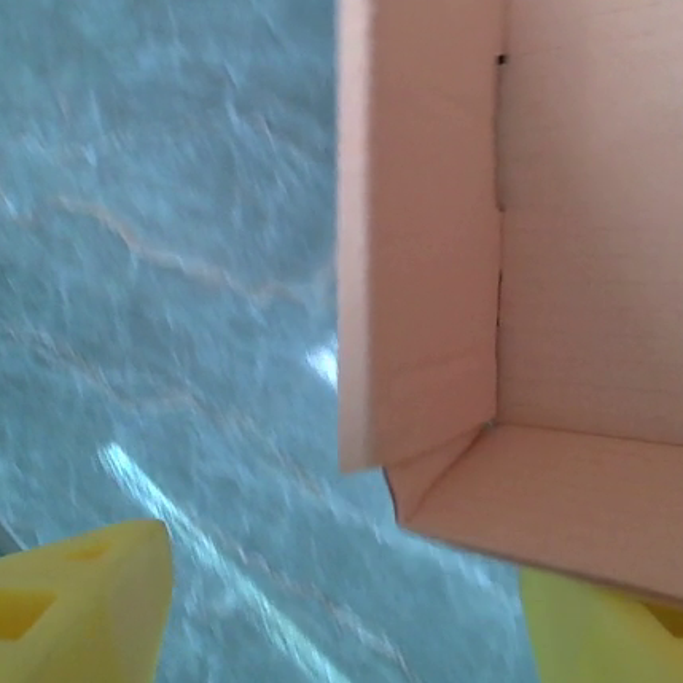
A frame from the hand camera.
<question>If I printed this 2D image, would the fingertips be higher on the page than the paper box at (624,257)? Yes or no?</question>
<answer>no</answer>
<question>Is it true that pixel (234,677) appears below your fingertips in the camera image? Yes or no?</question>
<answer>yes</answer>
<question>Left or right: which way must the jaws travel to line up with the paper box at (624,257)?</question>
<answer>right</answer>
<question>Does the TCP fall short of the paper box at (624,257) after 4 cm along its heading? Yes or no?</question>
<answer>no</answer>
